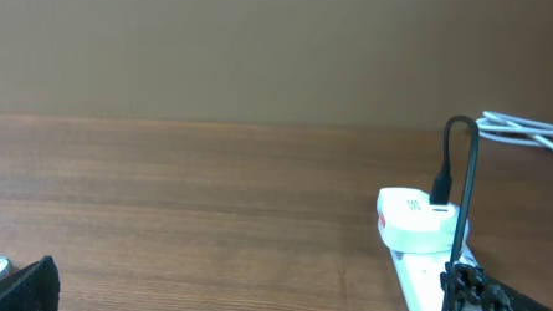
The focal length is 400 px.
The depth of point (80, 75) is 61.2 centimetres.
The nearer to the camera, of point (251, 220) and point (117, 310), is point (117, 310).
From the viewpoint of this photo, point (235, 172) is 50.9 centimetres away.
